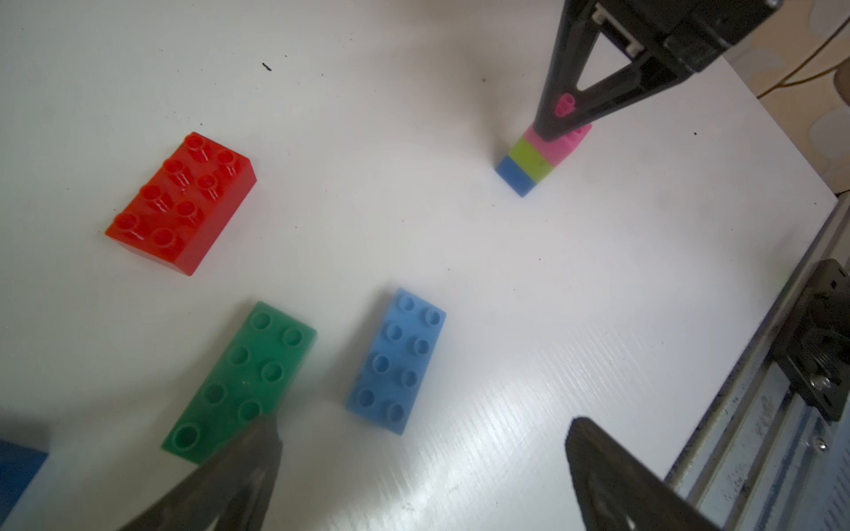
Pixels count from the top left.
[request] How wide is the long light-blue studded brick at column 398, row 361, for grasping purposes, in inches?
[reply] 1.2 inches
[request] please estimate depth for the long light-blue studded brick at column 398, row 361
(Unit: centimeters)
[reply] 15.3 centimeters
